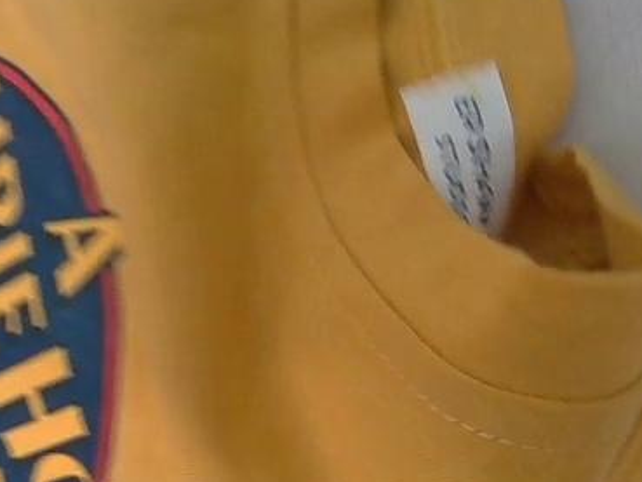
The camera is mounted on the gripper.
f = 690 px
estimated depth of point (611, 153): 132 millimetres
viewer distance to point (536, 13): 132 millimetres
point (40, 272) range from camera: 160 millimetres
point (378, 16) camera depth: 138 millimetres
